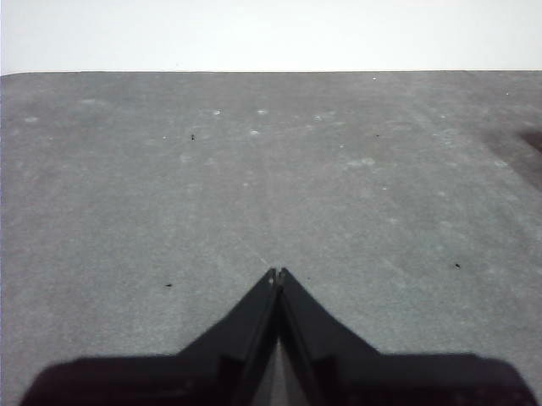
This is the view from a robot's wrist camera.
Please tell me the depth of pixel (166, 23) as seen from the camera. Report lengths in cm. 63.7
What is the depth value of pixel (471, 213) (cm)? 35.7
delta depth pixel (135, 161) vs pixel (417, 366) (cm)? 36.1
What's the depth to pixel (45, 305) (cm)? 25.3
Say the depth of pixel (134, 287). Report lengths in cm. 26.9
